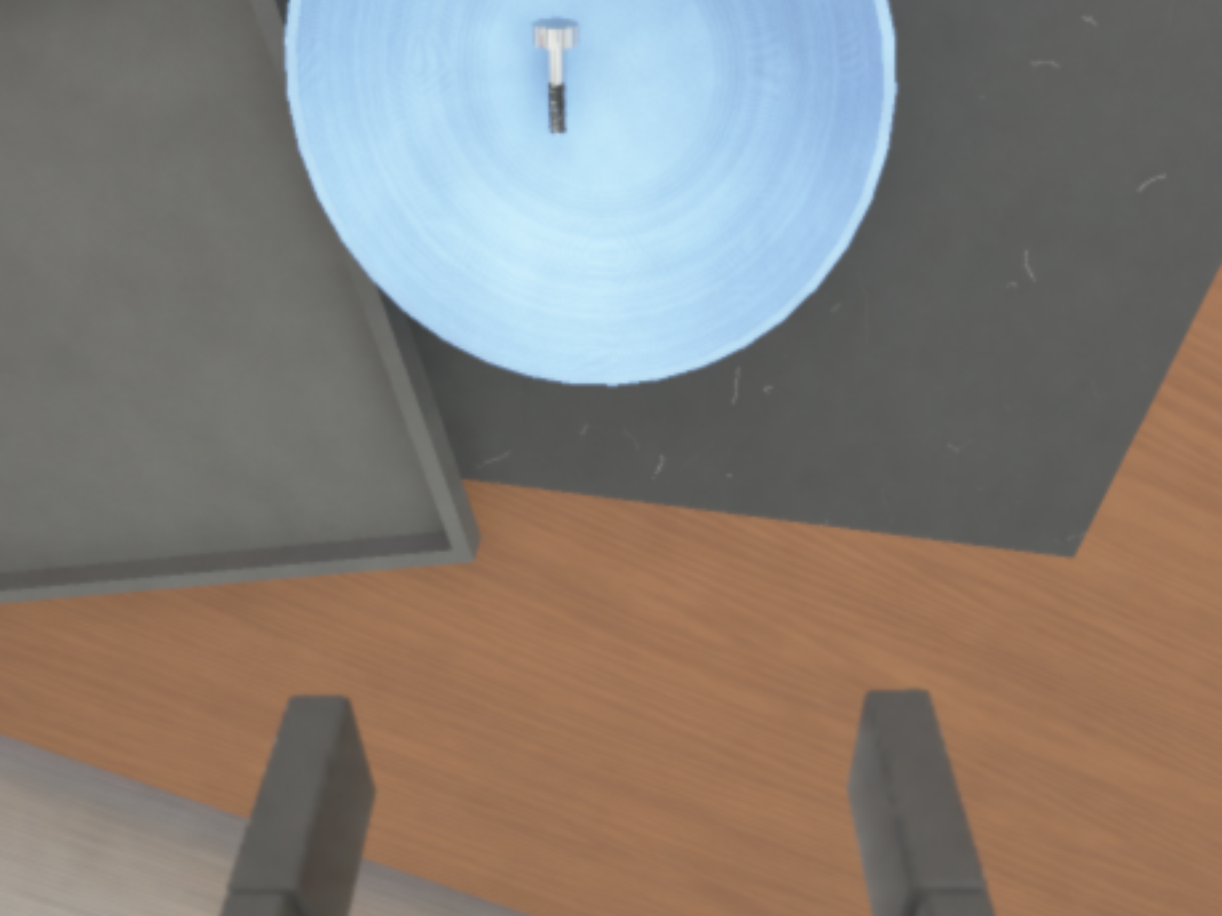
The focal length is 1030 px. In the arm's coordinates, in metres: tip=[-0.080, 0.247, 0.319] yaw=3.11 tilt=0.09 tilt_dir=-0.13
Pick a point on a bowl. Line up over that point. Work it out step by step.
Bowl: pixel (664, 78)
Spot straight below the gripper: (688, 91)
Offset right in the image ≈ -0.008 m
Offset up in the image ≈ 0.004 m
Image right, in the arm's axes = (cos(yaw), sin(yaw)) = (cos(3.11), sin(3.11)) = (-1.000, 0.032)
Image up, in the arm's axes = (-sin(yaw), cos(yaw)) = (-0.032, -1.000)
Move = offset right * image right + offset up * image up = -0.008 * (-1.000, 0.032) + 0.004 * (-0.032, -1.000) = (0.008, -0.004) m
Goal = tip + move = (-0.080, 0.247) + (0.008, -0.004) = (-0.072, 0.243) m
Length of the move = sqrt(0.008^2 + (-0.004)^2) = 0.009 m
Already lined up (within 0.02 m)? 0.009 < 0.02, so yes
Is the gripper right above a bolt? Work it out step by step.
Bolt: pixel (555, 46)
Spot straight below the gripper: (688, 91)
Offset right in the image ≈ -0.041 m
Offset up in the image ≈ 0.018 m
Image right, in the arm's axes = (cos(yaw), sin(yaw)) = (cos(3.11), sin(3.11)) = (-1.000, 0.032)
Image up, in the arm's axes = (-sin(yaw), cos(yaw)) = (-0.032, -1.000)
Move = offset right * image right + offset up * image up = -0.041 * (-1.000, 0.032) + 0.018 * (-0.032, -1.000) = (0.040, -0.019) m
Goal = tip + move = (-0.080, 0.247) + (0.040, -0.019) = (-0.040, 0.228) m
Length of the move = sqrt(0.040^2 + (-0.019)^2) = 0.044 m
Lined up (within 0.02 m)? 0.044 >= 0.02, so no
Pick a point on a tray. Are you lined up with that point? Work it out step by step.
Tray: pixel (113, 278)
Spot straight below the gripper: (688, 91)
Offset right in the image ≈ -0.221 m
Offset up in the image ≈ -0.067 m
Image right, in the arm's axes = (cos(yaw), sin(yaw)) = (cos(3.11), sin(3.11)) = (-1.000, 0.032)
Image up, in the arm's axes = (-sin(yaw), cos(yaw)) = (-0.032, -1.000)
Move = offset right * image right + offset up * image up = -0.221 * (-1.000, 0.032) + (-0.067) * (-0.032, -1.000) = (0.223, 0.060) m
Goal = tip + move = (-0.080, 0.247) + (0.223, 0.060) = (0.143, 0.307) m
Length of the move = sqrt(0.223^2 + 0.060^2) = 0.231 m
Lined up (within 0.02 m)? 0.231 >= 0.02, so no
